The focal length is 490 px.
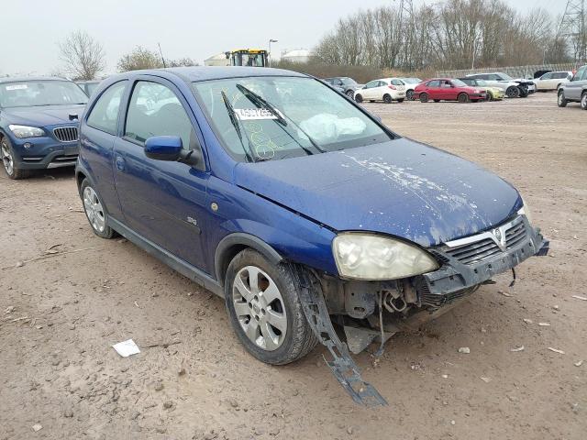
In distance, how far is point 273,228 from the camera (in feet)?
8.84

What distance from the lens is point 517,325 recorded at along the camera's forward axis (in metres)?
3.39

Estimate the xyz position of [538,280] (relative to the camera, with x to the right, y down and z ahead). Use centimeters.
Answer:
(202, 50, 402)

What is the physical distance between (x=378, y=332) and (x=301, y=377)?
0.58 m

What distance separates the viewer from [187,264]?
3588 millimetres

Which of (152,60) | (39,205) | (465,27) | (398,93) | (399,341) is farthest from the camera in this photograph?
(465,27)

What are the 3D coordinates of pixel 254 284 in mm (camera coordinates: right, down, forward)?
(-234, 389, 2932)

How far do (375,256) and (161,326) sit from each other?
1.83 m

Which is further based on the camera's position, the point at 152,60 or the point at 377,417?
the point at 152,60

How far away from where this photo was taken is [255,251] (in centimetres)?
287

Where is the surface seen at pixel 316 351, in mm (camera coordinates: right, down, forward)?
(153, 858, 3180)

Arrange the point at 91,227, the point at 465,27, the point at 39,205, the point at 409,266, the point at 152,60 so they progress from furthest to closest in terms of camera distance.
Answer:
the point at 465,27, the point at 152,60, the point at 39,205, the point at 91,227, the point at 409,266

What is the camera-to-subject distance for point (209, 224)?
10.3 ft

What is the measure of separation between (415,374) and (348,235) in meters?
1.06

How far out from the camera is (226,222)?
2988 millimetres

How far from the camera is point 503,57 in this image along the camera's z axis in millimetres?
67500

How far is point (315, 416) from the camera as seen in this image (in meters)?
2.62

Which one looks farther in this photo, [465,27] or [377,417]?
[465,27]

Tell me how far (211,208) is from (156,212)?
0.83m

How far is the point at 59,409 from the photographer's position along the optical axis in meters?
2.71

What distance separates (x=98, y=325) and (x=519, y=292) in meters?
3.22

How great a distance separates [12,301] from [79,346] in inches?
43.2

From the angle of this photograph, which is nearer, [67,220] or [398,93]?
[67,220]
